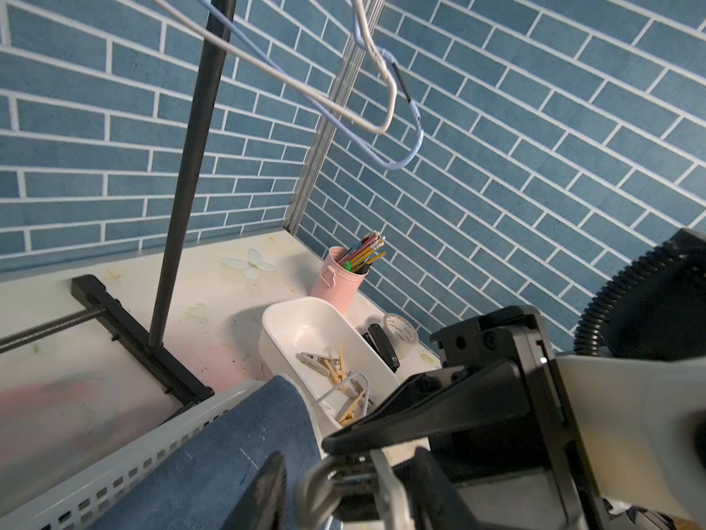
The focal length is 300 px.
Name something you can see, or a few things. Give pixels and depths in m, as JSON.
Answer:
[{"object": "tray", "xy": [282, 321], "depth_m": 0.514}]

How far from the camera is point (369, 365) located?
0.51 m

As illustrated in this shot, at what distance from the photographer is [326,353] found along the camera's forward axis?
21.18 inches

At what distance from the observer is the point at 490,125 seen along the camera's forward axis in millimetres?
638

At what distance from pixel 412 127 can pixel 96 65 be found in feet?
1.85

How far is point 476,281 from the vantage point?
27.79 inches

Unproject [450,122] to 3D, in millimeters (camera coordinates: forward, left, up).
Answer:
(670, -212, 287)

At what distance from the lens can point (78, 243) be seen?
455 millimetres

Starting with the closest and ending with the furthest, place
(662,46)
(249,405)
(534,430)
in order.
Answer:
(534,430), (249,405), (662,46)

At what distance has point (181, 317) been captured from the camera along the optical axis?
45.9 centimetres

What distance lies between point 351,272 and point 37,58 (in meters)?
0.50

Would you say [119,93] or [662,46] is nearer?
[119,93]

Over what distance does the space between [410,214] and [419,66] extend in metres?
0.30

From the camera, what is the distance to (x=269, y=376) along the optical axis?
44.7 centimetres

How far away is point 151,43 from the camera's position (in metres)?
0.40

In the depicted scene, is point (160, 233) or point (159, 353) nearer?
point (159, 353)

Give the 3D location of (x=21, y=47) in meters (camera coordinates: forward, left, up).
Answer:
(0.315, 0.342, 0.209)

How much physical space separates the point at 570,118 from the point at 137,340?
0.79 meters
